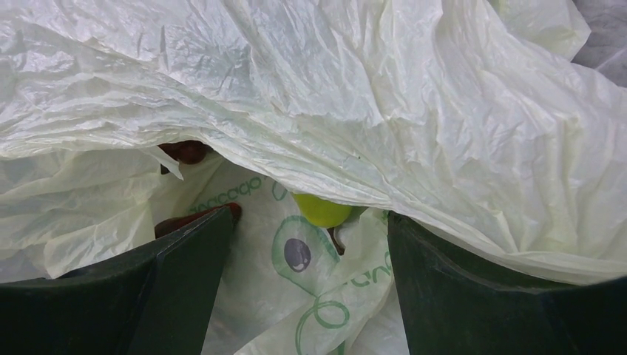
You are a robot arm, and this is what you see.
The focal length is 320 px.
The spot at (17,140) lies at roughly 4 inches from the camera.
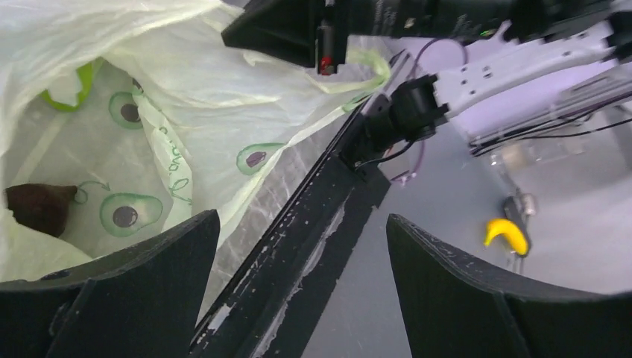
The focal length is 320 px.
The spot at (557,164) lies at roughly 32 inches from the camera.
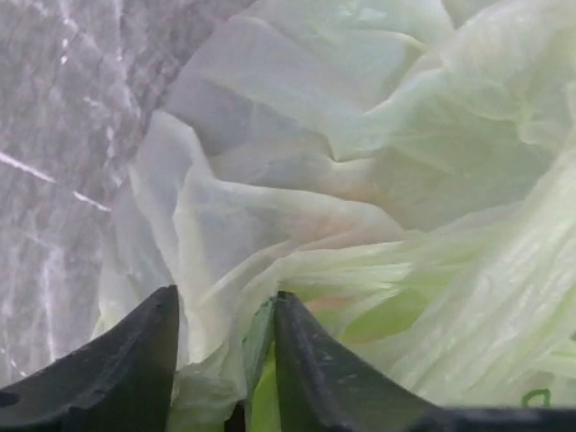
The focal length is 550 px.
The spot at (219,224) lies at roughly 8 inches from the camera.
